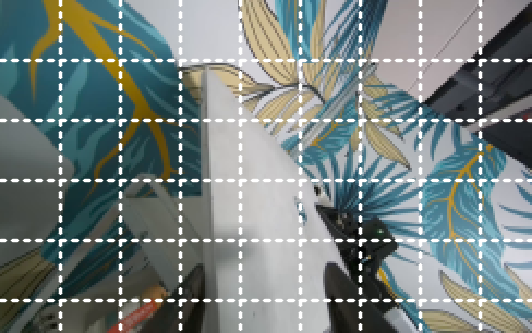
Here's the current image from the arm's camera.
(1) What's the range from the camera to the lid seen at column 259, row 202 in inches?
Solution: 6.0 inches
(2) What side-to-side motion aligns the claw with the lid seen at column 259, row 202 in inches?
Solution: Left: 0.2 inches
